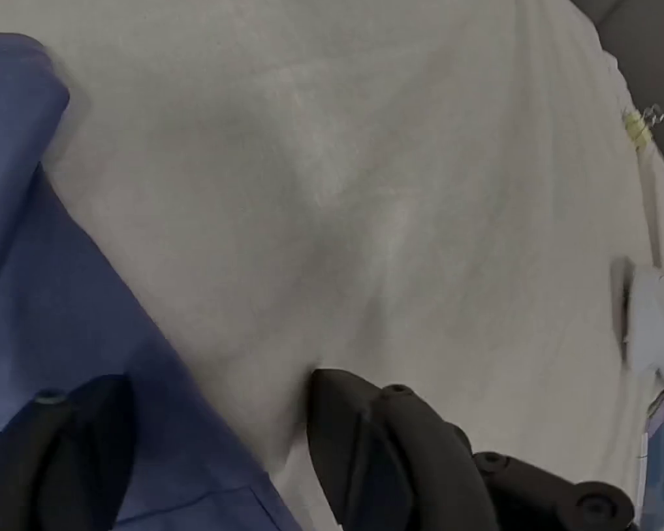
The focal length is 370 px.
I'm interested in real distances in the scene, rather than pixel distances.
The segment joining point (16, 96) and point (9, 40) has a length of 1.6 in.
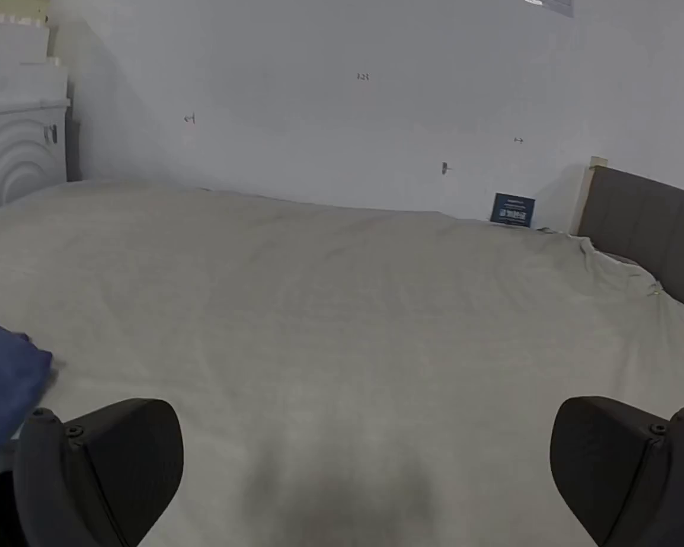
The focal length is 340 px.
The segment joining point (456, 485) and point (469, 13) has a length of 51.7 in.
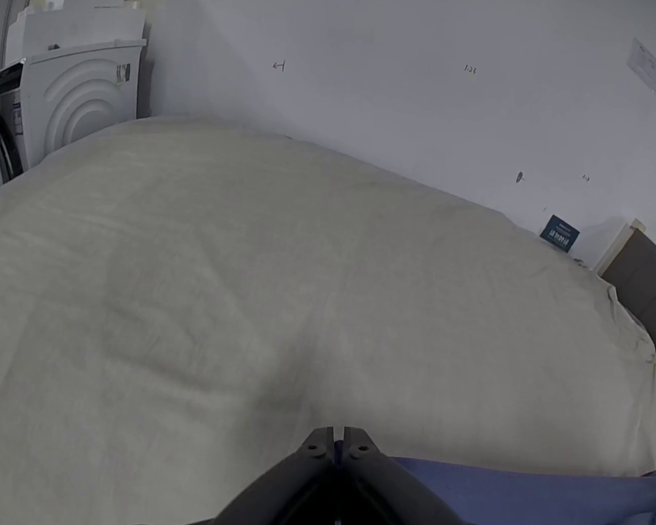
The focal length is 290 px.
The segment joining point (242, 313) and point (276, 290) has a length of 2.3 in.
